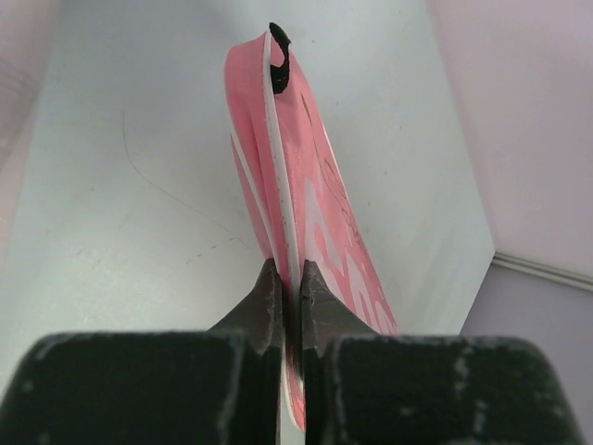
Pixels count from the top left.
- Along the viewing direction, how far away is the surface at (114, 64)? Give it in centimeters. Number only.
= 23.6
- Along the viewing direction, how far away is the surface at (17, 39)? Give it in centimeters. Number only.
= 20.2
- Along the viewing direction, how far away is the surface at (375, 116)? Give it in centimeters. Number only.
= 44.1
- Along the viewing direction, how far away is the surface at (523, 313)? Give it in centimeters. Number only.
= 88.3
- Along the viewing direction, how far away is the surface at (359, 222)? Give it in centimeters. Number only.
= 46.3
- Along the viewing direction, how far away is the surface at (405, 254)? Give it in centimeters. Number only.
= 57.4
